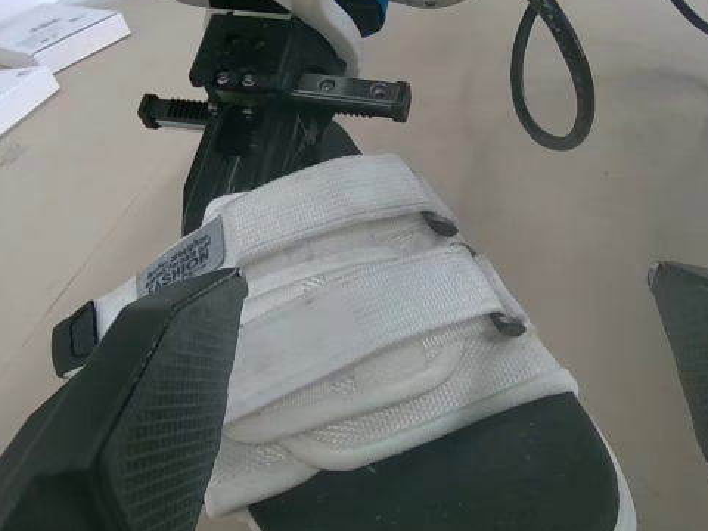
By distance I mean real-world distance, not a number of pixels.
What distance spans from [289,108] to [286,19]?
0.030 metres

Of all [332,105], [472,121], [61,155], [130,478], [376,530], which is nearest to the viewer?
[130,478]

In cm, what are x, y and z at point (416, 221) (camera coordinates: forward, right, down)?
(17.9, 2.0, -1.4)

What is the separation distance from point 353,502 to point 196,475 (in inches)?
3.07

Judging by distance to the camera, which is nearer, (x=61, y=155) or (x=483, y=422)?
(x=483, y=422)

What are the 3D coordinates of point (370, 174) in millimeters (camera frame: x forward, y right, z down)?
(183, 6, -29)

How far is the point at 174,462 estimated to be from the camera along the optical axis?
74 mm

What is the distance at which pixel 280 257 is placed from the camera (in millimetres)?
170

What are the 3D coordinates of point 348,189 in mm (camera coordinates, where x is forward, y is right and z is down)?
(178, -1, -23)

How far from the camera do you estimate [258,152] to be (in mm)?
215

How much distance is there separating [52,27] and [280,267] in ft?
1.808

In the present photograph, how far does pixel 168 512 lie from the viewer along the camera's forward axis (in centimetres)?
7.2

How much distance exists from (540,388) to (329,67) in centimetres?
14.3

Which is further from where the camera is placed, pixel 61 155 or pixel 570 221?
pixel 61 155

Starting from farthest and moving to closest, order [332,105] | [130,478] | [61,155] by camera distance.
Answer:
[61,155] > [332,105] > [130,478]

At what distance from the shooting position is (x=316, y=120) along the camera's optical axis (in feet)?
0.743

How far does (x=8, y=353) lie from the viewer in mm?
270

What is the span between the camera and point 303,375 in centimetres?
14.9

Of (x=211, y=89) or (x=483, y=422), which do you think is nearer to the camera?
(x=483, y=422)

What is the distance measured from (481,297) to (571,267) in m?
0.088

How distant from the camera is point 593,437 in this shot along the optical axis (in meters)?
0.151

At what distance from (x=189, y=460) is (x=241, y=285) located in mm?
33

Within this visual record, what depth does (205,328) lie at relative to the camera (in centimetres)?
8.6
